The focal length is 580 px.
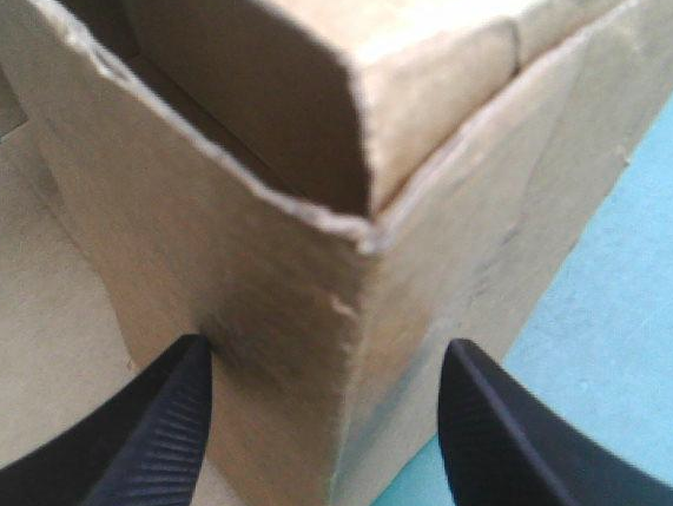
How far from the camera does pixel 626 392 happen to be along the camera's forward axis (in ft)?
0.78

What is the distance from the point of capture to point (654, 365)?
0.796ft

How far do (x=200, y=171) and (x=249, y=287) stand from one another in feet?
0.07

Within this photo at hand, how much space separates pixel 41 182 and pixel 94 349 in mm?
100

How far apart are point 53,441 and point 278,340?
0.04 metres

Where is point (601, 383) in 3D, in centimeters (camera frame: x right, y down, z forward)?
(10.5, 5.2, 24.0)

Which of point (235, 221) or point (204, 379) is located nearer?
point (235, 221)

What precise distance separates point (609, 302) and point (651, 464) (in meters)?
0.06

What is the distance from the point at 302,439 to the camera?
0.389 feet

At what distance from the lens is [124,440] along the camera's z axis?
0.262 feet

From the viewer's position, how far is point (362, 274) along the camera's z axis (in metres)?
0.07

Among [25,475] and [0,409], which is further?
[0,409]

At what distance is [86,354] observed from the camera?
0.834ft

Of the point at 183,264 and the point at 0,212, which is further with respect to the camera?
the point at 0,212

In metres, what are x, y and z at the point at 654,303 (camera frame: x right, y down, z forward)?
(0.134, 0.021, 0.254)

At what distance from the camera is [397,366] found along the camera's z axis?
0.363 feet

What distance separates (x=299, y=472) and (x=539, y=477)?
72 millimetres

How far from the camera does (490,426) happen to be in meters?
0.09

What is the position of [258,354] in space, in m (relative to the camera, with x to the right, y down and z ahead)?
(-0.014, 0.018, 0.107)

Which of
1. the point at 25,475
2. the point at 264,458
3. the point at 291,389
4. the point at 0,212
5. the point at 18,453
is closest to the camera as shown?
the point at 25,475

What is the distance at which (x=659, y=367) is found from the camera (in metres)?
0.24

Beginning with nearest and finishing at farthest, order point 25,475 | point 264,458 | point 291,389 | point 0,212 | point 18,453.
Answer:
point 25,475 < point 291,389 < point 264,458 < point 18,453 < point 0,212

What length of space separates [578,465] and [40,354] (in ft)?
0.79
